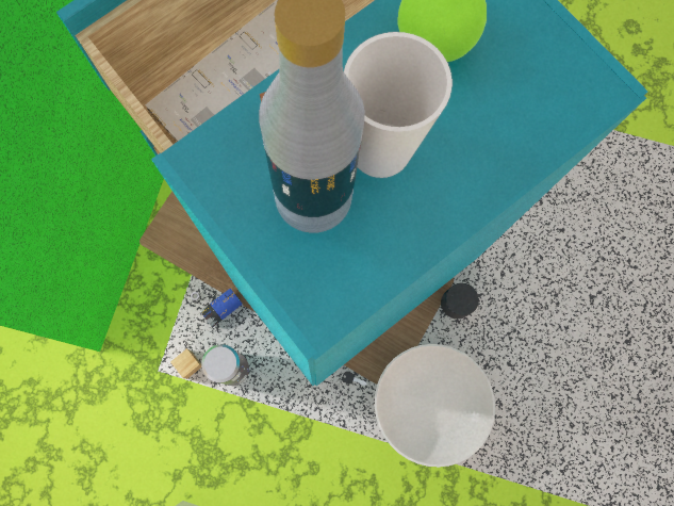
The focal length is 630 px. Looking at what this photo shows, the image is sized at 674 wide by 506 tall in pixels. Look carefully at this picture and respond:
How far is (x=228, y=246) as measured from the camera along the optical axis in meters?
0.480

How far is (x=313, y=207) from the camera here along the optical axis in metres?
0.424

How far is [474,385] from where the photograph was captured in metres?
0.975

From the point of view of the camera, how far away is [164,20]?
2.011 ft

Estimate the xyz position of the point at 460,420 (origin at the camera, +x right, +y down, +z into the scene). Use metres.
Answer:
(0.191, 0.259, 0.976)

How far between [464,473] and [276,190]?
142.5 cm

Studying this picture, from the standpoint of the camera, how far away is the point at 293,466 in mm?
1645

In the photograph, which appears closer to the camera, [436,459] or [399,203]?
[399,203]

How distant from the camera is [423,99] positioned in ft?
1.473

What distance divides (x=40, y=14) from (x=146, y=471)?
1.142 meters

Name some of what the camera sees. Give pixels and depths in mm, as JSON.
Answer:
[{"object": "block", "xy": [186, 363], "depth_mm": 958}, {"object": "bottle", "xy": [311, 112], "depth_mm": 319}, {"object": "cylinder", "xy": [459, 300], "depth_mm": 987}, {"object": "can", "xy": [225, 365], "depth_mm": 860}]

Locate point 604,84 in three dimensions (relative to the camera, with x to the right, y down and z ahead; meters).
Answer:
(0.215, -0.135, 0.523)

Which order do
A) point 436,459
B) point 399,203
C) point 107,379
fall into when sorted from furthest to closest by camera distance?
1. point 107,379
2. point 436,459
3. point 399,203

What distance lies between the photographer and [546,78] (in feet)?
1.715

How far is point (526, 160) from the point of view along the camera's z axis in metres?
0.505

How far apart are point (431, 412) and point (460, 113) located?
1.940 ft

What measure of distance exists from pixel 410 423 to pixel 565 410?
0.801 feet
